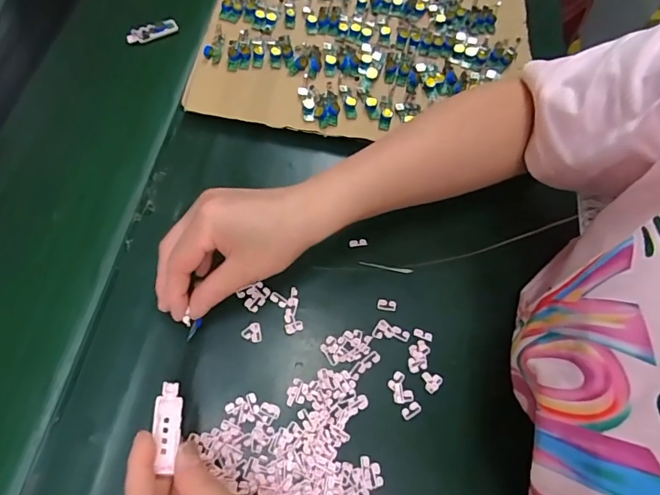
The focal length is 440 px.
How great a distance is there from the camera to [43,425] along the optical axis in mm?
313

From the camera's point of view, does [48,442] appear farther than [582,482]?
Yes

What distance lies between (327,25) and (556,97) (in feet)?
0.870

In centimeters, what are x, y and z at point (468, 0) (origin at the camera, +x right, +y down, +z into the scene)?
(16.0, -28.8, 52.1)

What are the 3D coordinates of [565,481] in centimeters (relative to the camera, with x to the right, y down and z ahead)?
(11.3, 11.4, 22.6)

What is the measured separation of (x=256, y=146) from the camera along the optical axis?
1.421 feet

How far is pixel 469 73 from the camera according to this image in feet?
1.537

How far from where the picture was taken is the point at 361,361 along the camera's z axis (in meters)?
0.355

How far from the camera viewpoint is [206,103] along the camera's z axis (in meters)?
0.416

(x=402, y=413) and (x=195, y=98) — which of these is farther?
(x=195, y=98)

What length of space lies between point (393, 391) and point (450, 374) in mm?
49

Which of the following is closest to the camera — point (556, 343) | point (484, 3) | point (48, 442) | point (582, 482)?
point (582, 482)

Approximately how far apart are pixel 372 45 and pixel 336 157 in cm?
13.1

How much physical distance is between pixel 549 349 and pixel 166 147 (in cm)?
35.2

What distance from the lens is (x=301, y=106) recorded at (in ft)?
1.403

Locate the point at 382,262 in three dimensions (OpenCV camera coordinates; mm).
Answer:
(45, 13, 393)

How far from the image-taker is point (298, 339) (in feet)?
1.166

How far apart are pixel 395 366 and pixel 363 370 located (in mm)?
27

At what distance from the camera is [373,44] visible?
1.545ft

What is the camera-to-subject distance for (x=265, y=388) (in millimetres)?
337

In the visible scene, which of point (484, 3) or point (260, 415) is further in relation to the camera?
point (484, 3)

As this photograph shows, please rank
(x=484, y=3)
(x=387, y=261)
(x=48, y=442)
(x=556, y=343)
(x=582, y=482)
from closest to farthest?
(x=582, y=482), (x=556, y=343), (x=48, y=442), (x=387, y=261), (x=484, y=3)

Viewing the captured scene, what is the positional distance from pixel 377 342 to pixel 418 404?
0.181 feet
